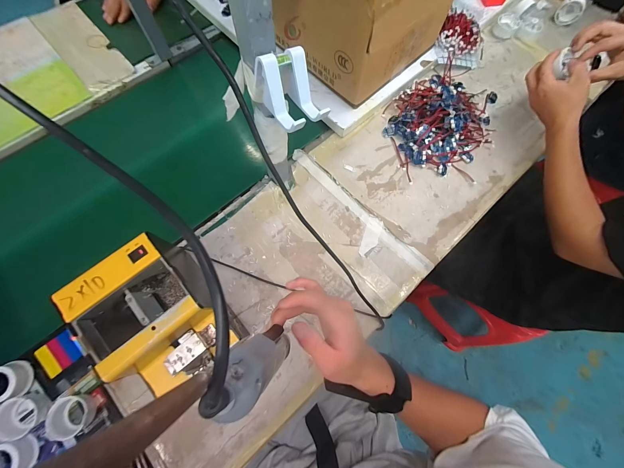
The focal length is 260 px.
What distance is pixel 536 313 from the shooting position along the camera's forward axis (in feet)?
1.992

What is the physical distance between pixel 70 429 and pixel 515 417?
23.60 inches

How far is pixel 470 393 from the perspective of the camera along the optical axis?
3.418ft

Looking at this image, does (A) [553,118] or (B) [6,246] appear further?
(B) [6,246]

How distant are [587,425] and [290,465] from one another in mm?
1265

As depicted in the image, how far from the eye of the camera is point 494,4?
0.664 meters

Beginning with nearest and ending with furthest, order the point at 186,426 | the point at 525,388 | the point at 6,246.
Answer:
the point at 186,426 < the point at 6,246 < the point at 525,388

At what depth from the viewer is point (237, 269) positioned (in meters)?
0.477

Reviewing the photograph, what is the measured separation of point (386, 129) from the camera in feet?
1.869

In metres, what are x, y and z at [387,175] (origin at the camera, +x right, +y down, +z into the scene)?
(0.155, -0.119, 0.540)

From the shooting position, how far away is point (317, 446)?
47.2cm

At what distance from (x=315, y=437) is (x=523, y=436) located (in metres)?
0.326

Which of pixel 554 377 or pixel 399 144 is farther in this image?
pixel 554 377

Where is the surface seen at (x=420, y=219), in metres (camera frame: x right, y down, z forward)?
(0.210, -0.028, 0.511)

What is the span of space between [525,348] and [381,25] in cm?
131.1

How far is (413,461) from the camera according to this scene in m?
0.372

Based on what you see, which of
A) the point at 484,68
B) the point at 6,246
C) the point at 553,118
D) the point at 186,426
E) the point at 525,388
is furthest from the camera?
the point at 525,388

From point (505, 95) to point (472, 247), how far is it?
0.367 meters

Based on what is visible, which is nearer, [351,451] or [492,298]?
[351,451]

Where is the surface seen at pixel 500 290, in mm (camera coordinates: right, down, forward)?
(474, 141, 662)

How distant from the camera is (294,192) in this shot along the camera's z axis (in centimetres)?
52.3

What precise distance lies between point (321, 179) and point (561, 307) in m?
0.572

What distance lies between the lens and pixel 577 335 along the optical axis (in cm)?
111.7
